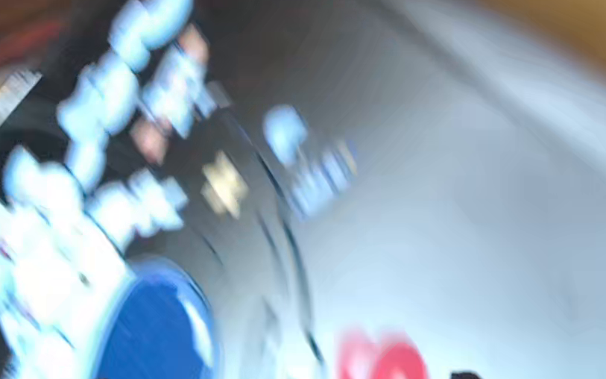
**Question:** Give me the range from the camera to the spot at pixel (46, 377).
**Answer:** Around 217 mm

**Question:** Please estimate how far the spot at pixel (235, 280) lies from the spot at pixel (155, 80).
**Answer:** Around 92 mm

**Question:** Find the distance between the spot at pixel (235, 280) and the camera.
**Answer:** Around 190 mm

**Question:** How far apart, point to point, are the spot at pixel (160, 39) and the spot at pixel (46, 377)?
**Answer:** Around 146 mm

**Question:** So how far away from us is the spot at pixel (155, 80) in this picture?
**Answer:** Around 219 mm

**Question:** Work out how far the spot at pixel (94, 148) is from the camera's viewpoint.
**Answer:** Around 229 mm

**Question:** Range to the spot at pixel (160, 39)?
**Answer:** Around 224 mm

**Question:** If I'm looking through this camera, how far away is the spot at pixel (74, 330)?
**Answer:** Around 215 mm

